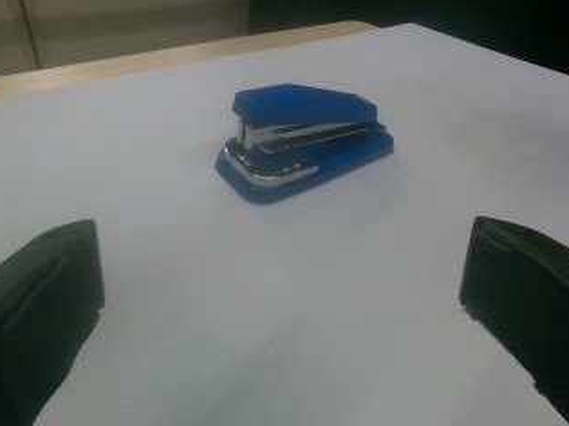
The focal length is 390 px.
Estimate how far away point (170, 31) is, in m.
1.567
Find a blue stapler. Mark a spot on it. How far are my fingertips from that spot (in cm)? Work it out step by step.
Where the fingertips would meet: at (278, 231), depth ≈ 11.2 cm
Blue stapler: at (313, 134), depth ≈ 26.0 cm
Forward = object depth − fingertip depth = 26.0 − 11.2 = 14.8 cm
Right of the fingertips ≈ 3.8 cm
Down from the fingertips ≈ -5.6 cm
Total distance = √(forward² + right² + down²) = √(14.8² + 3.8² + (-5.6)²) = 16.3 cm
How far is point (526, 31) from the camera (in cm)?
68.9
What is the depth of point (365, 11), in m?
0.944
